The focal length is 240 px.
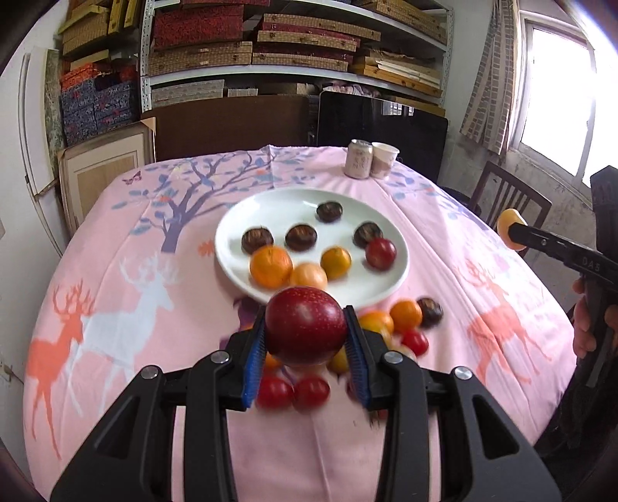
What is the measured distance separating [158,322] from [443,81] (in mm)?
2059

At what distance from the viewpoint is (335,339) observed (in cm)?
9.9

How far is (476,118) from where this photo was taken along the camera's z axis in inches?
41.69

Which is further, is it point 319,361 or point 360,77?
point 360,77

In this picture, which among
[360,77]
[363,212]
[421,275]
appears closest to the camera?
[421,275]

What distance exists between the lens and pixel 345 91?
3.707ft

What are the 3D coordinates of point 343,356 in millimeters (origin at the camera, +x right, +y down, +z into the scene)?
(33, 91, 196)

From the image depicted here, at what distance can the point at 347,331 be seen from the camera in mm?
105

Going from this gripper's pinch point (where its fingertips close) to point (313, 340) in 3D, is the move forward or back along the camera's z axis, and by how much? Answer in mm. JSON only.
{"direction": "back", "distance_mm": 35}

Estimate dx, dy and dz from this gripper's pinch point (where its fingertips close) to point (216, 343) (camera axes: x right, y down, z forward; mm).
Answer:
(-88, 54, 84)

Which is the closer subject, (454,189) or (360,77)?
(360,77)

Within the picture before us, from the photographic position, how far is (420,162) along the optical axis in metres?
1.400

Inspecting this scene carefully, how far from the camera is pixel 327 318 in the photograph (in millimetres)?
99

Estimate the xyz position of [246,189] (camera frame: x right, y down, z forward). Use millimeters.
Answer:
(-122, -135, 468)

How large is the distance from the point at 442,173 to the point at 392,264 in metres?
1.683

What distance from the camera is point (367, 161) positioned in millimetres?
536

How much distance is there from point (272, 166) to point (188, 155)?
780 mm

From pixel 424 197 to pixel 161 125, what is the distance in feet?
3.976

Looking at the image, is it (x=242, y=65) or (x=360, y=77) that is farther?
(x=360, y=77)

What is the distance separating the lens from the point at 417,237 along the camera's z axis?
0.385 meters

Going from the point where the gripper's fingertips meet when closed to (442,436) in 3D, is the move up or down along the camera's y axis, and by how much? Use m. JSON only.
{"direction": "down", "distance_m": 0.025}

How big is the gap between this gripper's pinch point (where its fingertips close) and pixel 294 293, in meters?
0.031

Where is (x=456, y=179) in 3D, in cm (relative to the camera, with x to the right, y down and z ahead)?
(111.5, -55.5, 143.6)

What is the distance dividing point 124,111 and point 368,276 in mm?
1434

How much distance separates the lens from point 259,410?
0.169 metres

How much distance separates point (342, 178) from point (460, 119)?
1449 millimetres

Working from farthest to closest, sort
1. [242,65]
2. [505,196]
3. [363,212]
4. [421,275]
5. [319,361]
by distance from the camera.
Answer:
[242,65] → [505,196] → [363,212] → [421,275] → [319,361]
